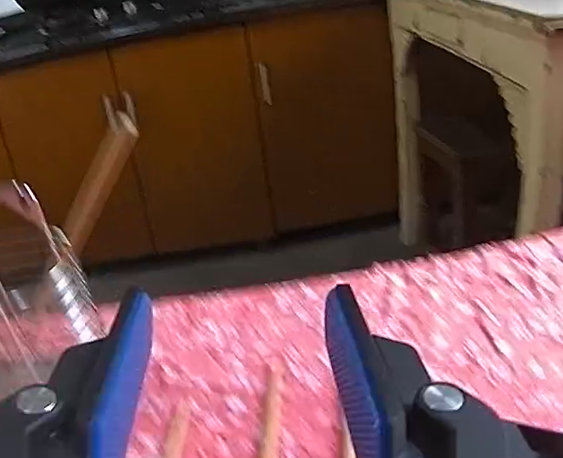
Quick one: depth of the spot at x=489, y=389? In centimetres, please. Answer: 34.6 centimetres.
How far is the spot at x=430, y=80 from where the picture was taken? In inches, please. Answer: 53.5 inches.
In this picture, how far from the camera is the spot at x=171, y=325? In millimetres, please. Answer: 445 millimetres.
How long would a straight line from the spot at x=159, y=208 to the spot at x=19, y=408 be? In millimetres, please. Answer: 1510 millimetres.
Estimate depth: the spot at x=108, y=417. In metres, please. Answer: 0.080 metres.
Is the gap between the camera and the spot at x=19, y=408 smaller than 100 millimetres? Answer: Yes.
